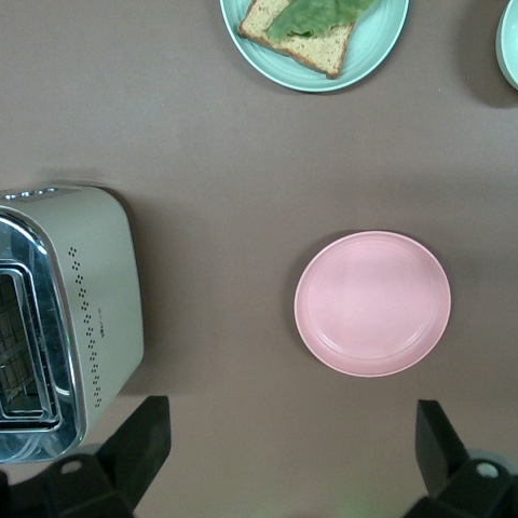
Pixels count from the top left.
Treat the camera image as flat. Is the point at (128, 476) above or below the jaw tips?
In the camera image, the point at (128, 476) is below the jaw tips.
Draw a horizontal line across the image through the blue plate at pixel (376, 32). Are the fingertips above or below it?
The fingertips appear below the blue plate at pixel (376, 32) in the image.
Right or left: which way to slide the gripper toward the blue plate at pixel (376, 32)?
Compared with the jaws, the blue plate at pixel (376, 32) is off to the right.
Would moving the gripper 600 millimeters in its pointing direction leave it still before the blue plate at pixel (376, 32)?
no
